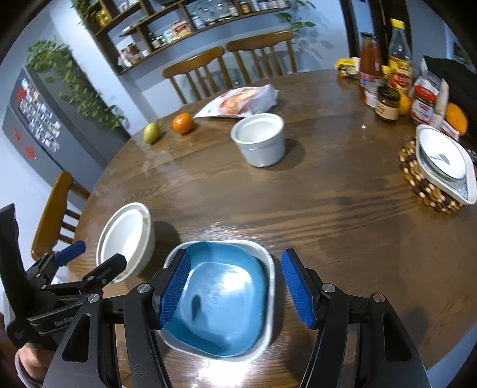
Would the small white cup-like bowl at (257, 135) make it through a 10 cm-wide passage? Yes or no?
Yes
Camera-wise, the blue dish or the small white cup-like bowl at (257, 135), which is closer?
The blue dish
